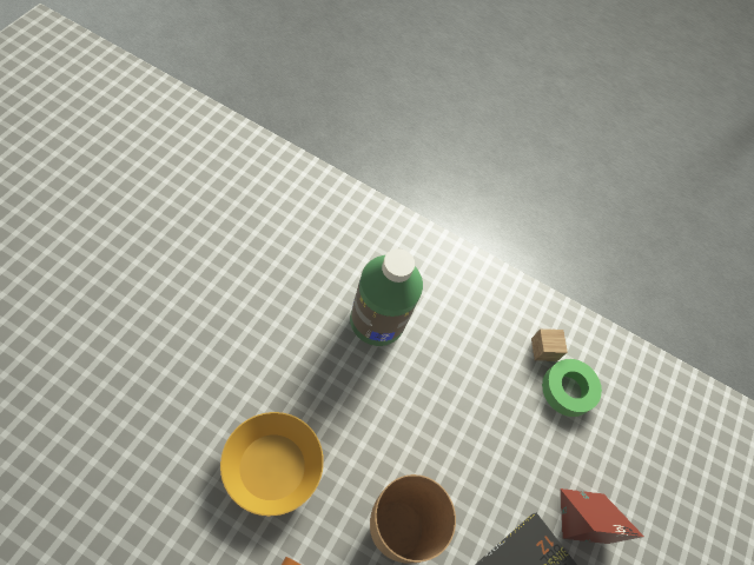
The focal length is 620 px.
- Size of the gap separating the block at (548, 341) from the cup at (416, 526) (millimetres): 218mm
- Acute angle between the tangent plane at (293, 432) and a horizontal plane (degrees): 55°
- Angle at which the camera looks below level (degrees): 61°
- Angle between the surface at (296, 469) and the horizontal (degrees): 0°
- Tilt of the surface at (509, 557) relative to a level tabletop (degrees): 0°
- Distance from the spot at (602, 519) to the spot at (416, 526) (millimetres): 180mm
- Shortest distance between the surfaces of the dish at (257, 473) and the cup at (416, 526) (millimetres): 57mm
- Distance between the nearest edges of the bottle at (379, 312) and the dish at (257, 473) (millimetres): 119mm
